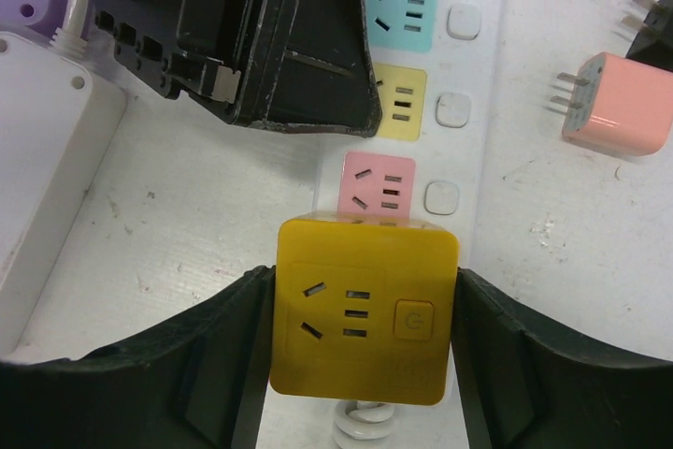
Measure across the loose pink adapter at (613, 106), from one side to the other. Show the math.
True size: about 4.6 cm
Edge pixels: (600, 150), (628, 59)
Size in pixels = sqrt((628 - 600)^2 + (150 - 59)^2) = 95 px
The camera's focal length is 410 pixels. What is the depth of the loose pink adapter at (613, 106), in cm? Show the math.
Distance = focal length * true size / size in pixels = 410 * 4.6 / 95 = 19.9 cm
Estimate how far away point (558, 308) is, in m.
0.230
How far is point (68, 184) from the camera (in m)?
0.196
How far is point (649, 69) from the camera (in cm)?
19.9
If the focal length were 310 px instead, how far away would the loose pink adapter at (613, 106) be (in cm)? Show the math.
Distance = focal length * true size / size in pixels = 310 * 4.6 / 95 = 15.0 cm
